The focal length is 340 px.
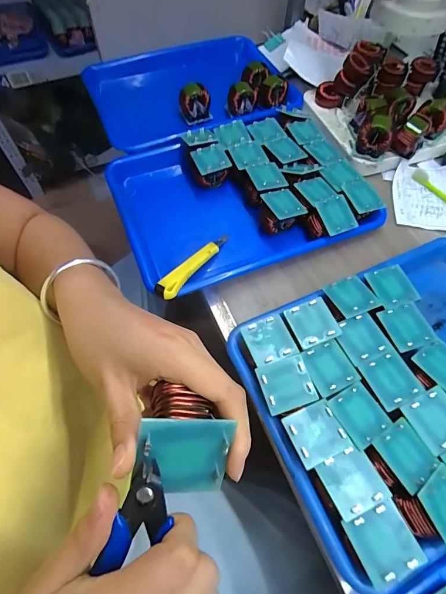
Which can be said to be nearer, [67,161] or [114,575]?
[114,575]

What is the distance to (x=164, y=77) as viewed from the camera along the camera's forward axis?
0.685 metres

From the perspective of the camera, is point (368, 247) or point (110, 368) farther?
point (368, 247)

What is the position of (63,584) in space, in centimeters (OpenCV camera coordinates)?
(-7.0, 12.7, 15.0)

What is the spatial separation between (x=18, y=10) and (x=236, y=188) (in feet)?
4.636

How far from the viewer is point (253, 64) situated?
1.965 feet

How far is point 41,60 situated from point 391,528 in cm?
154.3

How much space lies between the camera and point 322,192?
0.448m

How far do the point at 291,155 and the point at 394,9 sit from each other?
7.86 inches

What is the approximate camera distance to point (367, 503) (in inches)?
10.52

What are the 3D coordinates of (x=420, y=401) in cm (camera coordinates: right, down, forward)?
(18.2, 9.6, 31.3)

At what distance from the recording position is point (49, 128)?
56.93 inches

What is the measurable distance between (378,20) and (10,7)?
1.480 metres

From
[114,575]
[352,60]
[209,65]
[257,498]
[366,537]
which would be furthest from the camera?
[209,65]

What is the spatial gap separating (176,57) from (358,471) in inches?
30.11

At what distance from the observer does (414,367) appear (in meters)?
0.330

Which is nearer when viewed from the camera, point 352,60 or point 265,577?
point 265,577

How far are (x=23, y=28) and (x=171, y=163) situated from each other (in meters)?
1.210

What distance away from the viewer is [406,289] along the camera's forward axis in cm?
37.6

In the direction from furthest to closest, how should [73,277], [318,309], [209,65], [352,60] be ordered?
[209,65]
[352,60]
[318,309]
[73,277]

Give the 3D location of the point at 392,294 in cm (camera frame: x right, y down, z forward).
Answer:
(18.5, -0.2, 37.0)

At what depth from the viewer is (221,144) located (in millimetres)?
498

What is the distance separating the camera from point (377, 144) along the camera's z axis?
492 mm
